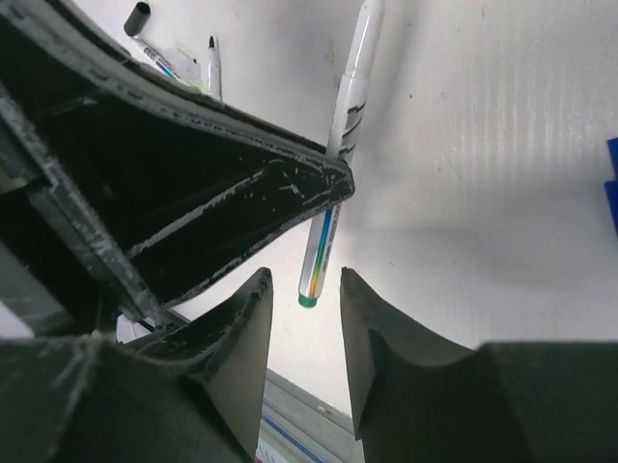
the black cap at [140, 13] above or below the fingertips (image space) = Above.
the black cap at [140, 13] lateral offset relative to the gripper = Left 14.1 cm.
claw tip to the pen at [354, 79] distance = 7.5 cm.
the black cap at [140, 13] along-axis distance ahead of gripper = 25.6 cm.
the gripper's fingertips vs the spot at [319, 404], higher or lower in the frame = Higher.
